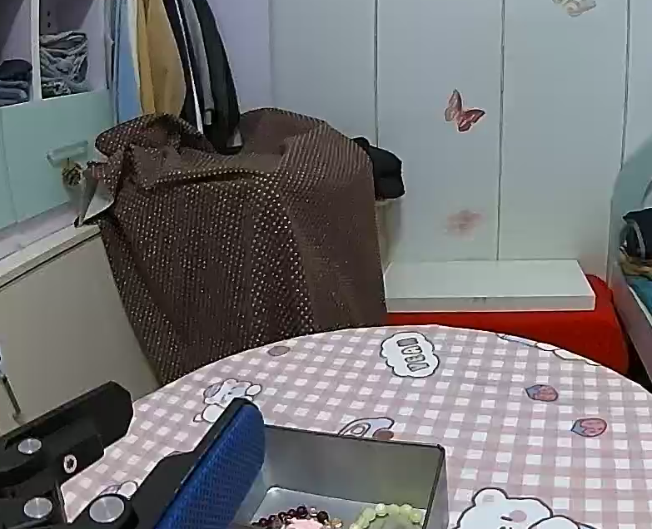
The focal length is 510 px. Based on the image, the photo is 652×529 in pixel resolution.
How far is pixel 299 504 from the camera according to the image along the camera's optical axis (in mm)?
364

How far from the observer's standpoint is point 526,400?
0.44 meters

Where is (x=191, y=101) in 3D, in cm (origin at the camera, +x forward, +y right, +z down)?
(138.9, -40.3, -45.2)

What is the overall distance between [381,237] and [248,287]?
81.9cm

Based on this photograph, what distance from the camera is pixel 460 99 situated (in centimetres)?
150.1

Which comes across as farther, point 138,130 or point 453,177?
point 453,177

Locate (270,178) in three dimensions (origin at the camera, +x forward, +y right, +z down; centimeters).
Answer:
(96.2, -10.9, -16.0)

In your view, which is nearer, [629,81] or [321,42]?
[629,81]

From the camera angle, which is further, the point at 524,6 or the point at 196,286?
the point at 524,6

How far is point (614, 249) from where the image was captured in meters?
1.46

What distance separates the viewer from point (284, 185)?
0.98 metres

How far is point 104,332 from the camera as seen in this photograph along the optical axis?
3.603 feet

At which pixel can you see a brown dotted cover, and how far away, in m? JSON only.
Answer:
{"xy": [244, 238], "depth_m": 0.977}

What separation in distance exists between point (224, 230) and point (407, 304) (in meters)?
0.67

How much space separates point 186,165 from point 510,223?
40.82 inches

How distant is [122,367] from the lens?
1.15 metres

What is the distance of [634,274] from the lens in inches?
50.54

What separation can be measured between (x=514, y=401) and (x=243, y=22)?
1488 mm
